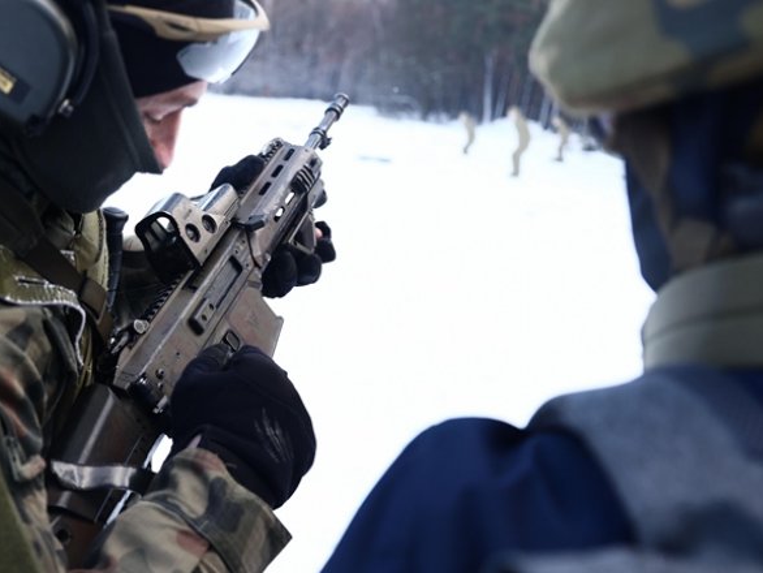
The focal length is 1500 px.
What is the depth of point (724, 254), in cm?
93.2
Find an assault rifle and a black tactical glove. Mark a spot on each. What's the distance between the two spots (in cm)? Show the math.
Assault rifle: pixel (180, 328), depth ≈ 165.0 cm
Black tactical glove: pixel (245, 419), depth ≈ 151.7 cm
Difference across the image ≈ 12.1 cm
Depth difference = 165.0 − 151.7 = 13.3 cm
Total distance = √(difference across the image² + depth difference²) = √(12.1² + 13.3²) = 18.0 cm
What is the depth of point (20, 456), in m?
1.315
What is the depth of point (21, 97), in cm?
133.7
